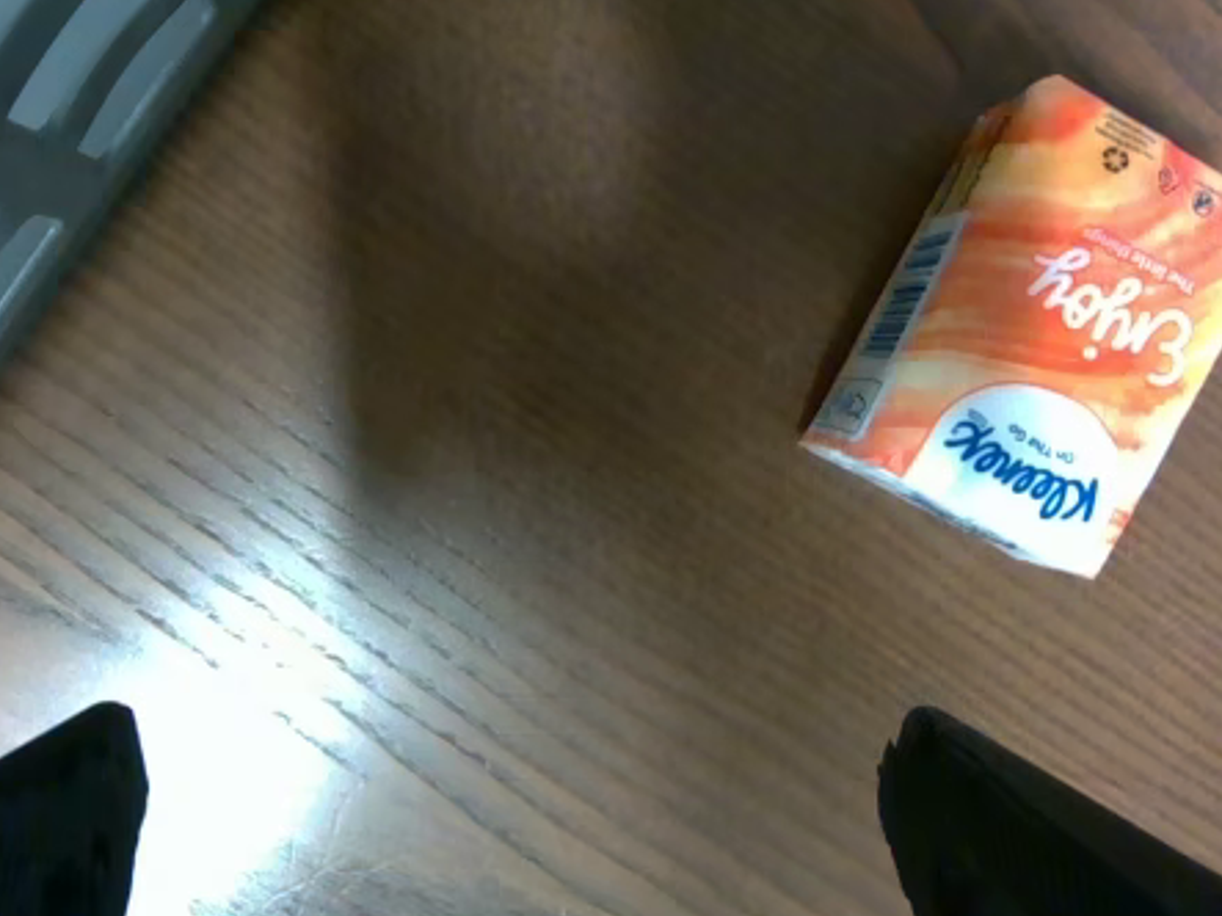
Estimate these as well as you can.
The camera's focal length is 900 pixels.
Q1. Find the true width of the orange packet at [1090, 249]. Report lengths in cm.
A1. The orange packet at [1090, 249]: about 5.5 centimeters.

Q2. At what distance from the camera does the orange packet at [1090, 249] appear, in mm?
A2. It's roughly 153 millimeters from the lens.

